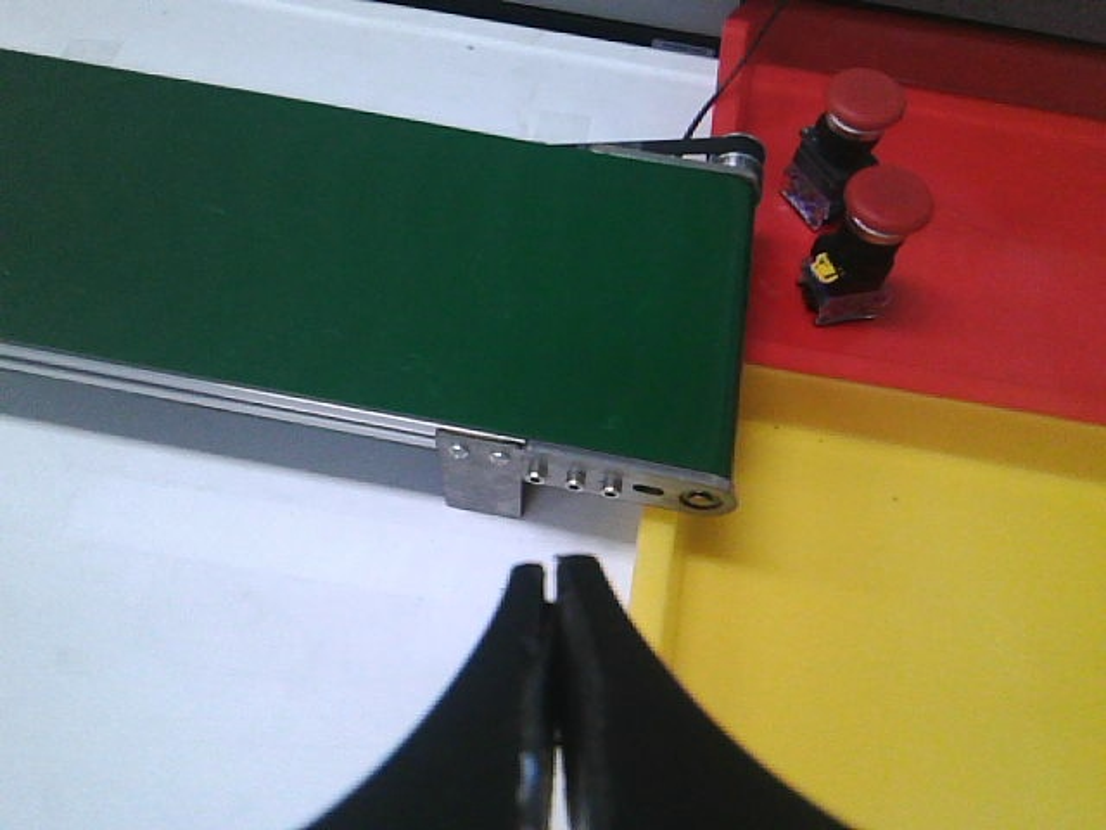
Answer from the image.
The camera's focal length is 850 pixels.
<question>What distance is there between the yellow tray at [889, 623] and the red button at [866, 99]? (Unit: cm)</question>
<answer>Best guess: 23.9 centimeters.</answer>
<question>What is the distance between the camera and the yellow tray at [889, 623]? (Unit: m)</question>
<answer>Roughly 0.357 meters from the viewpoint.</answer>
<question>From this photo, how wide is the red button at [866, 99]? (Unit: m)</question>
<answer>I'd put it at 0.035 meters.</answer>
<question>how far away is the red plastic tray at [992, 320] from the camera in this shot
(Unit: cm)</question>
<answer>Its depth is about 43.7 centimeters.</answer>
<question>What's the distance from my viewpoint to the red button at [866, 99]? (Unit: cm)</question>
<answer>Maybe 40.4 centimeters.</answer>
